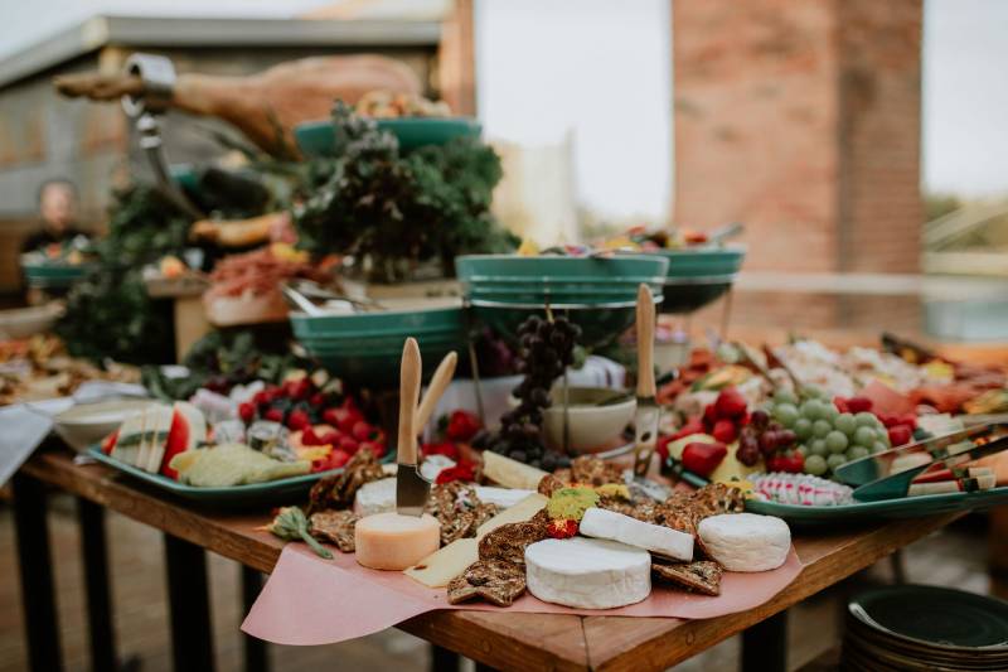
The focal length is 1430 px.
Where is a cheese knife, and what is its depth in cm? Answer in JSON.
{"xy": [645, 397], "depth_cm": 159.6}
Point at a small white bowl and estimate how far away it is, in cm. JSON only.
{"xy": [95, 420], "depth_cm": 189.9}
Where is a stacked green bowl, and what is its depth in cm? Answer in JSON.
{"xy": [558, 290], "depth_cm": 165.9}
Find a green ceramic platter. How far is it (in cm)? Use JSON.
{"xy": [223, 496], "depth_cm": 161.0}
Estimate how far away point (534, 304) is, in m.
1.667
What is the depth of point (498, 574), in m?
1.372
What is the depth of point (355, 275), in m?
2.061
